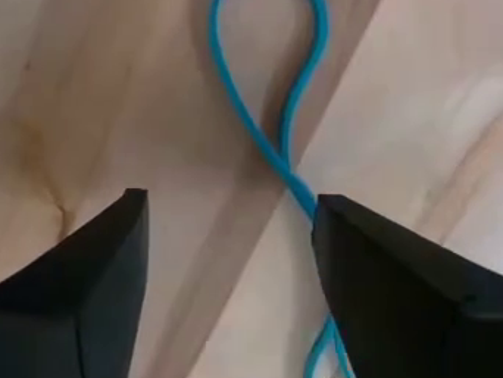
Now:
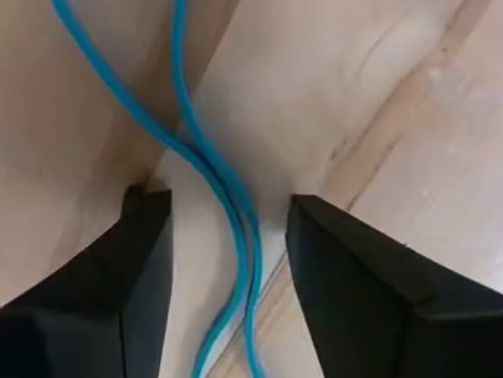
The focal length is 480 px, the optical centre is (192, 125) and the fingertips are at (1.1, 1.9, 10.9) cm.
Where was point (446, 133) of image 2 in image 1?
out of view
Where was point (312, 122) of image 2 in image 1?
[411, 166]
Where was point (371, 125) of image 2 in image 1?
[460, 168]
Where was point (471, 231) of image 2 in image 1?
out of view
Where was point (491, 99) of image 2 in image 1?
out of view
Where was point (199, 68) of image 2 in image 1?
[314, 124]
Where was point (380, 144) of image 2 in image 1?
[468, 184]
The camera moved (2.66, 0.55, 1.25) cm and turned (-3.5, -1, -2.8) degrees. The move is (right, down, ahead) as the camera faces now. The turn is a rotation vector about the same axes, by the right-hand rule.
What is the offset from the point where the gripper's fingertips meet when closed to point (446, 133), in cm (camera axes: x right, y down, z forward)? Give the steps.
In image 1: out of view, so can't triangulate
Estimated depth ≈ 9.3 cm
Right of the camera = (x - centre x) * depth / focal length = (446 - 192) * 9.3 / 480 = 4.9 cm
Down from the camera = (y - centre y) * depth / focal length = (133 - 125) * 9.3 / 480 = 0.2 cm
From the fingertips = (right, down, depth) - fingertips = (4.9, 0.2, 9.3) - (1.1, 1.9, 10.9) = (3.8, -1.7, -1.6) cm
Between the fingers? no
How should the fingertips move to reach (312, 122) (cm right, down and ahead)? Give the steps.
In image 1: (411, 166)
Lens distortion: small
Without the rotation = (411, 166) rotated by (3.5, 1, 2.8) degrees = (419, 148)
Disparity in x = 419 - 312 = 107 px
Pixels from centre = 419 - 192 = 227 px
Depth = (focal length * move right - pixels from centre * move ahead) / disparity = (480 * 2.66 - 227 * 1.25) / 107 = (1276.8 - 283.75) / 107 = 993.05 / 107 = 9.3 cm
Right of the camera = (x - centre x) * depth / focal length = (312 - 192) * 9.3 / 480 = 2.3 cm
Down from the camera = (y - centre y) * depth / focal length = (122 - 125) * 9.3 / 480 = -0.1 cm
From the fingertips = (right, down, depth) - fingertips = (2.3, -0.1, 9.3) - (1.1, 1.9, 10.9) = (1.2, -2.0, -1.6) cm
Between the fingers? no
